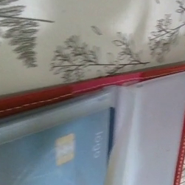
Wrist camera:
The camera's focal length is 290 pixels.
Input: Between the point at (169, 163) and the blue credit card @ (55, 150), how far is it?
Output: 4.0 inches.
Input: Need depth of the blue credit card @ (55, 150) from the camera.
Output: 3.9 inches.
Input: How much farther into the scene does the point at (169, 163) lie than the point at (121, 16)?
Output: 2.1 inches.
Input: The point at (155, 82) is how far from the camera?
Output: 5.6 inches.
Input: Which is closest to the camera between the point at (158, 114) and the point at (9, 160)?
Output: The point at (9, 160).
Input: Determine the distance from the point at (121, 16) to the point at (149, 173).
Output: 3.6 inches.
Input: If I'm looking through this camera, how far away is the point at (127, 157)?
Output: 5.6 inches.
